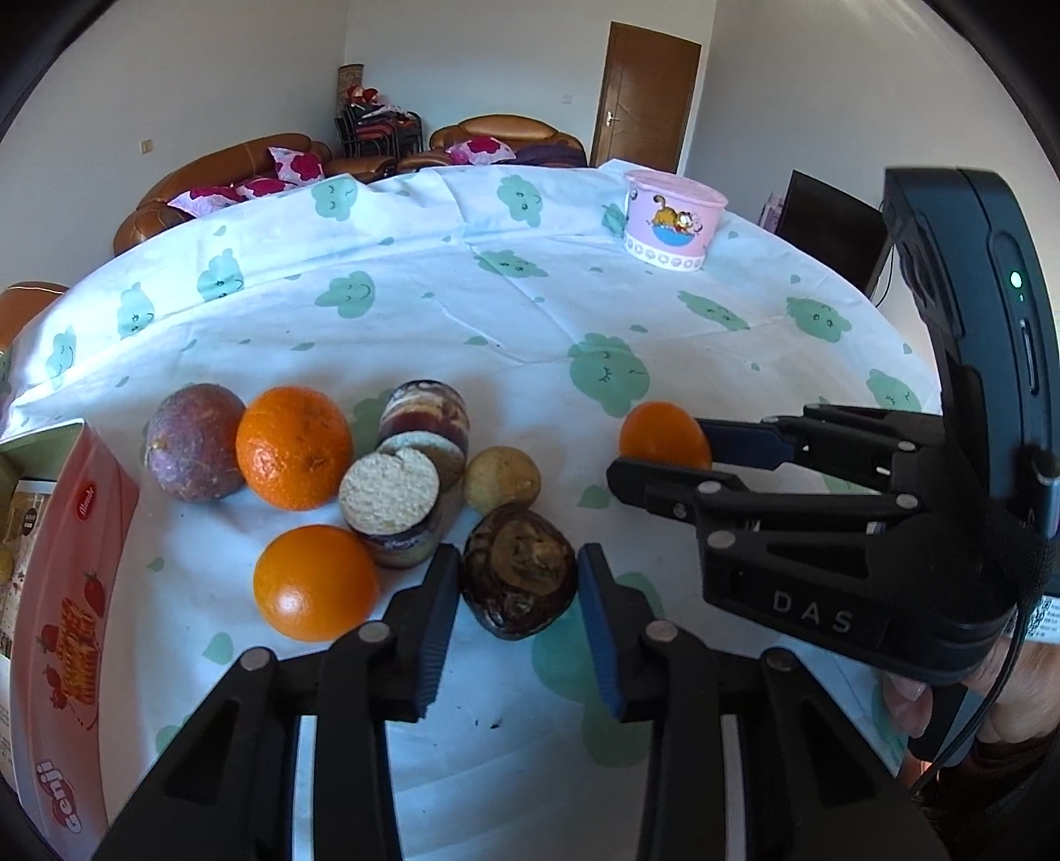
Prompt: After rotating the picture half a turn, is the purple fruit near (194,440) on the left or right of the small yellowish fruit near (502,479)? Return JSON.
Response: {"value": "right"}

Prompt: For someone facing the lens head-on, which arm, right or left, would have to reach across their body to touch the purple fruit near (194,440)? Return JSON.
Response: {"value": "left"}

